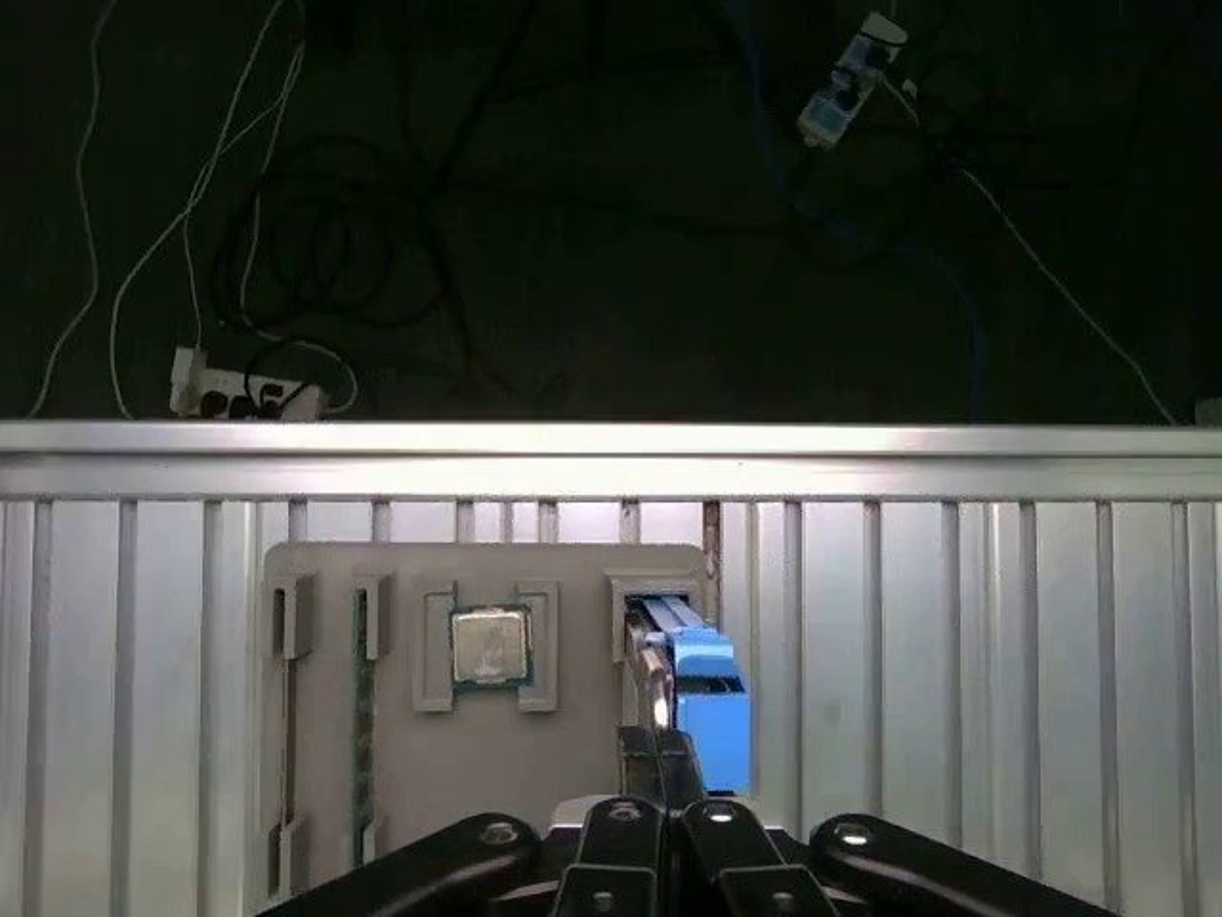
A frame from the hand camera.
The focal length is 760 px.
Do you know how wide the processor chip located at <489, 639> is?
About 3.5 cm.
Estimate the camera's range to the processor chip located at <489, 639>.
About 33.8 cm.
